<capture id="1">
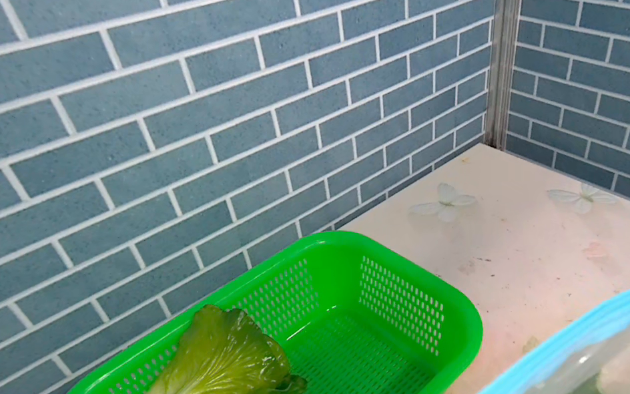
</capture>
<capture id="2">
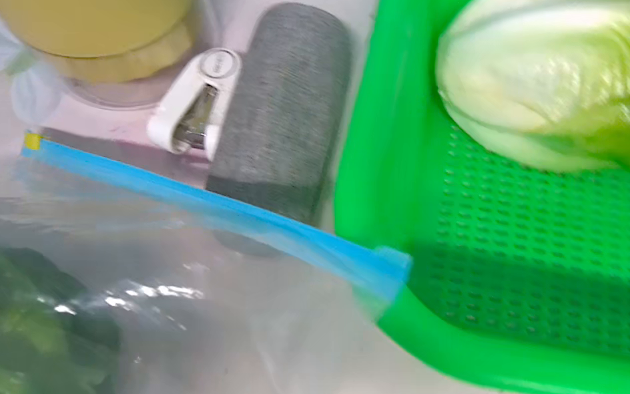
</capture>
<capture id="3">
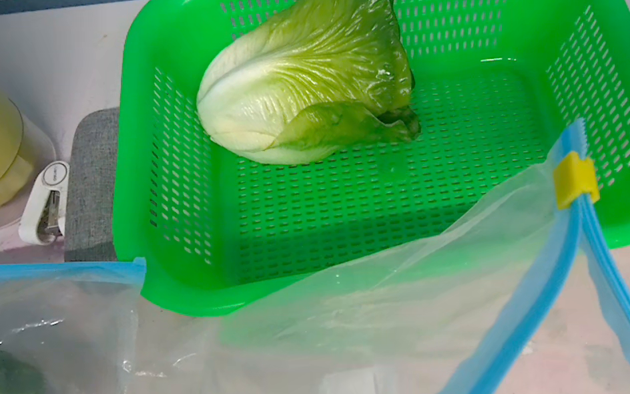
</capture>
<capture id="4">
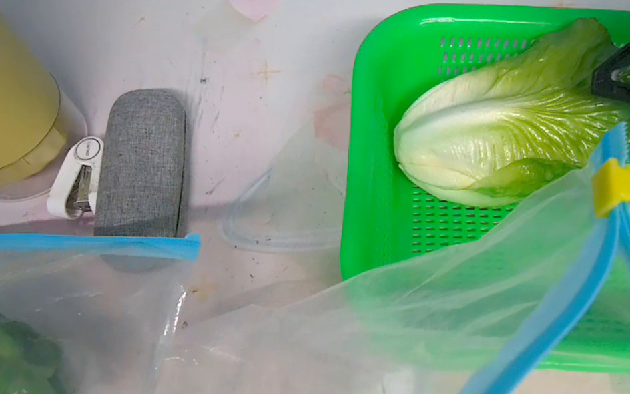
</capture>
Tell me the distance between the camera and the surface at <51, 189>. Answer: 43.9 centimeters.
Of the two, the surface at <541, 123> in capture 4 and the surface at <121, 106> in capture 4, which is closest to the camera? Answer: The surface at <541, 123> in capture 4.
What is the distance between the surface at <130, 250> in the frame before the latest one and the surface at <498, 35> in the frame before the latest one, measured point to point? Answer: 34.5 centimeters.
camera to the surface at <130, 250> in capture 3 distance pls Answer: 30.6 centimeters.
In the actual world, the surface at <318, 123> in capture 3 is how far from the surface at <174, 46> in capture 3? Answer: 13.1 centimeters.
